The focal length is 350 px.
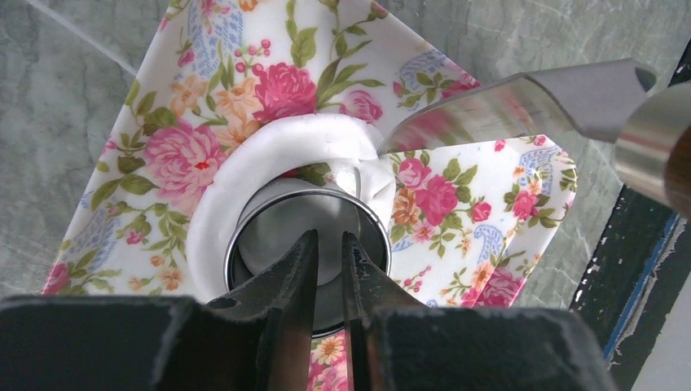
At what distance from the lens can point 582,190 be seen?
0.728ft

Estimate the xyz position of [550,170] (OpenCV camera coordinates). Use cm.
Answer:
(11.6, -1.5, 19.7)

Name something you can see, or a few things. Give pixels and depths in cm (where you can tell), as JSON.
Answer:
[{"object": "scraper", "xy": [521, 98]}, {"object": "metal ring cutter", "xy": [285, 219]}, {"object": "white dough", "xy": [228, 195], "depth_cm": 14.3}, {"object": "floral board", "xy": [269, 81], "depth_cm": 14.1}]

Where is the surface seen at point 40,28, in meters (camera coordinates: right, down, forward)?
(-0.101, -0.056, 0.115)

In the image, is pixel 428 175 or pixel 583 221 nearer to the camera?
pixel 428 175

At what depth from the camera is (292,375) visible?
8.0 centimetres

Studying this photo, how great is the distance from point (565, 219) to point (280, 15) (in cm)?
20.8

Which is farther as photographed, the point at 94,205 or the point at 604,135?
the point at 94,205

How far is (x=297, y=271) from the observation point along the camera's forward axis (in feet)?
0.32

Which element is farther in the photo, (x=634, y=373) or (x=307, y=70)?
(x=634, y=373)

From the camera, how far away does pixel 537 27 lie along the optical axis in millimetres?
178

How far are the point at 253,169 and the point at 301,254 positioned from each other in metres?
0.05

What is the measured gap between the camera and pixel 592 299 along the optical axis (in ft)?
0.84

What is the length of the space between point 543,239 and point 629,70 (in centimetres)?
14.4

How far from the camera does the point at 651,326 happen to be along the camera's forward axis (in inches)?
11.28

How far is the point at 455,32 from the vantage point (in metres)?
0.16

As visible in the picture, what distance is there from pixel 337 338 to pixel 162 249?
9.8 centimetres

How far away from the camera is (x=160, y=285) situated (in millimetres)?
148
